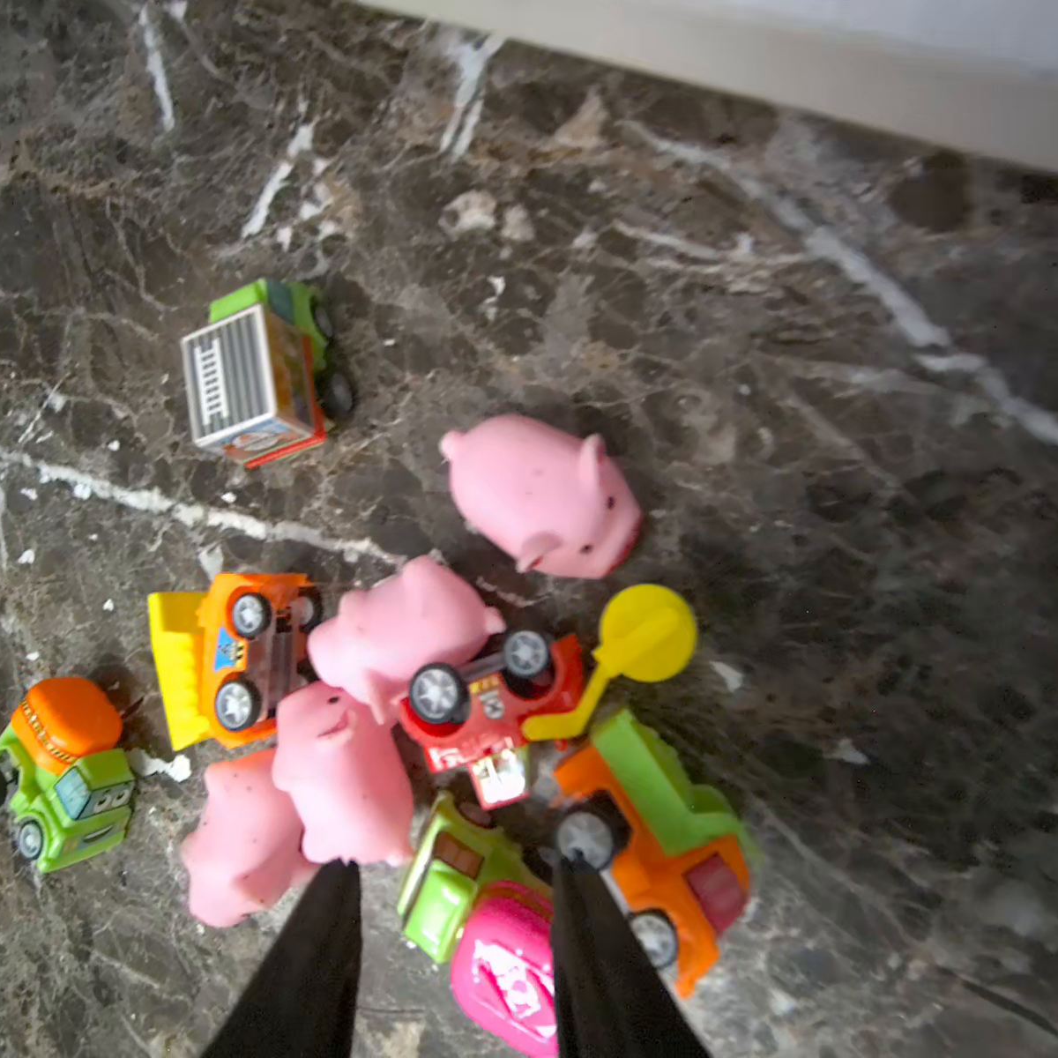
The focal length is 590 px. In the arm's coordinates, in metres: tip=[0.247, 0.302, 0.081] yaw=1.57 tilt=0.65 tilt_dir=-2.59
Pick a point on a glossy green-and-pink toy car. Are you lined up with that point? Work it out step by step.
Glossy green-and-pink toy car: at (445, 888)
Where the gripper would land if lowered straight down: (526, 790)
Error right in the image: about -0.016 m
Error up in the image: about -0.019 m
Image right, in the arm's axes = (cos(yaw), sin(yaw)) = (cos(1.57), sin(1.57)) = (0.001, 1.000)
Image up, in the arm's axes = (-sin(yaw), cos(yaw)) = (-1.000, 0.001)
Move = error right * image right + error up * image up = -0.016 * (0.001, 1.000) + (-0.019) * (-1.000, 0.001) = (0.019, -0.016) m
Goal = tip + move = (0.247, 0.302) + (0.019, -0.016) = (0.266, 0.286) m
Length of the move = sqrt(0.019^2 + (-0.016)^2) = 0.025 m
Lined up (within 0.02 m)? 0.025 >= 0.02, so no
